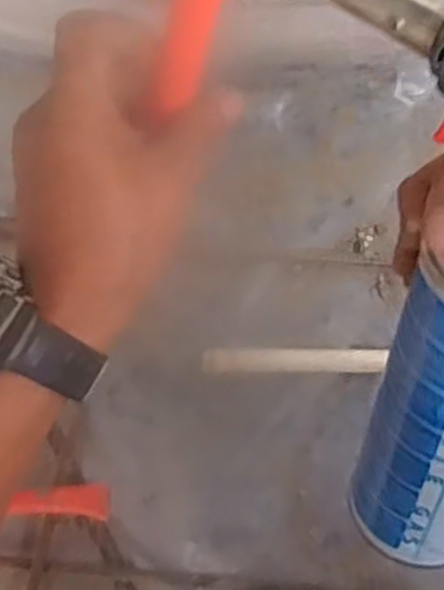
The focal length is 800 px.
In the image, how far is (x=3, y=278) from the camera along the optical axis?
34.7 cm

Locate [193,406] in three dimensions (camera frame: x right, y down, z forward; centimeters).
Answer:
(-2.5, 10.1, 75.3)

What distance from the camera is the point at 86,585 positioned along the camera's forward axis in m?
0.74

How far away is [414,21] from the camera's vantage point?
264mm

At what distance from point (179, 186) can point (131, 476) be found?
0.44 metres

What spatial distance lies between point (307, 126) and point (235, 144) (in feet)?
0.25

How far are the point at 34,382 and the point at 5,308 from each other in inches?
1.31

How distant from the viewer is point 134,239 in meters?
0.35

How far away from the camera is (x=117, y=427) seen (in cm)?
75.1

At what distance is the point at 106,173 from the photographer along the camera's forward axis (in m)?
0.35

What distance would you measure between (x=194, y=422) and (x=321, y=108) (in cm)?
32.9

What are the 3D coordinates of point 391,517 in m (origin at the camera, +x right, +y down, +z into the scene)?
(0.078, 0.101, 0.370)

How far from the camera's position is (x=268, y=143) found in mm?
800

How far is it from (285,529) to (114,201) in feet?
1.50

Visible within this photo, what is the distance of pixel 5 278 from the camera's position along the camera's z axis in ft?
1.14

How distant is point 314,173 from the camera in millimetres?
794

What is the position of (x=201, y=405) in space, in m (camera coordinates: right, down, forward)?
(-0.017, 0.100, 0.752)
